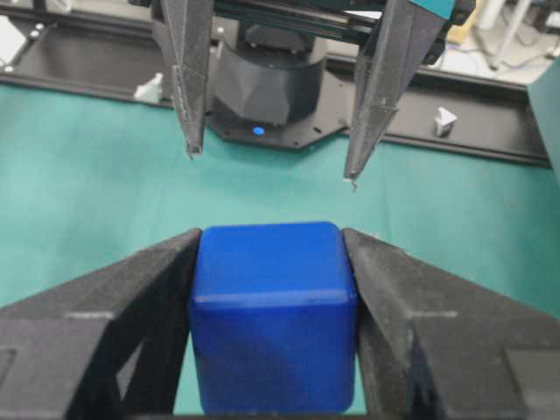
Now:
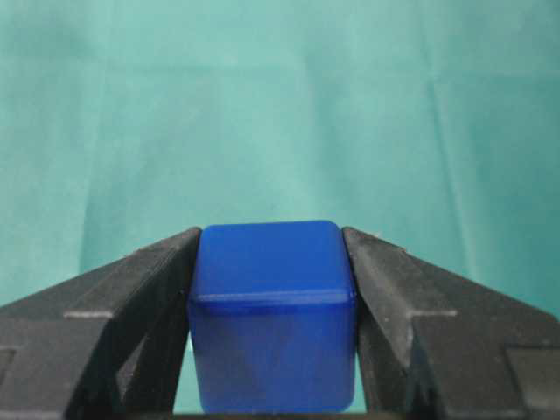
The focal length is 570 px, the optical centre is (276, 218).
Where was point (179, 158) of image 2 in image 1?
hidden
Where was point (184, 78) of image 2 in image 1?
hidden
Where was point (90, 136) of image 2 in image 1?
hidden
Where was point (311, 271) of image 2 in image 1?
moved
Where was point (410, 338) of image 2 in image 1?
on the gripper
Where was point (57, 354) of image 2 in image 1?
on the gripper
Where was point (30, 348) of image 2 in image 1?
on the gripper
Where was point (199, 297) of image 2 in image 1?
moved
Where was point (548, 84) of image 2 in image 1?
hidden
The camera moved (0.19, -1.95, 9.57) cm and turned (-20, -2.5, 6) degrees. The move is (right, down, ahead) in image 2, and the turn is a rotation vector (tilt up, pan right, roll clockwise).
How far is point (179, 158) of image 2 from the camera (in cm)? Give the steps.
Same point in image 1: hidden, so can't triangulate
Depth by eye ≈ 37.9 cm
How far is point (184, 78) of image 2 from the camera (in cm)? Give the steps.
Same point in image 1: hidden, so can't triangulate
Depth by eye ≈ 40.4 cm
